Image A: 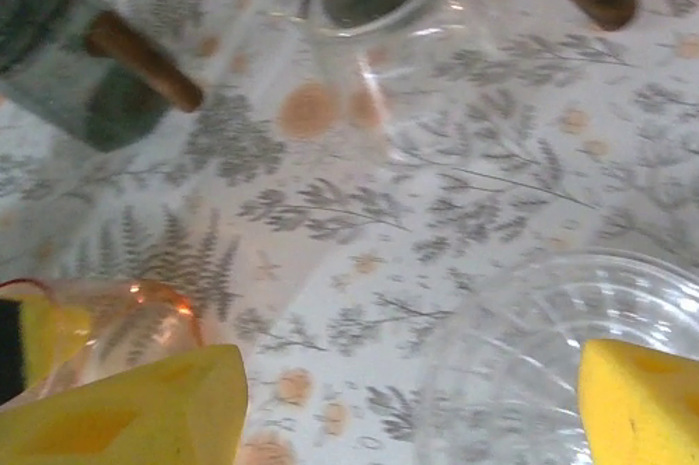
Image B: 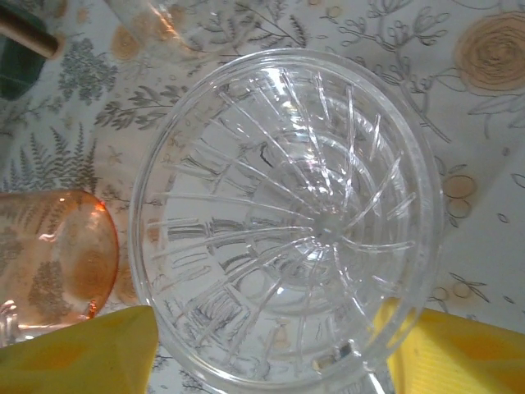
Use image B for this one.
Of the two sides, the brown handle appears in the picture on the left.
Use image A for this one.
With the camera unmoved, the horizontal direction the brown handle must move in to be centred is right.
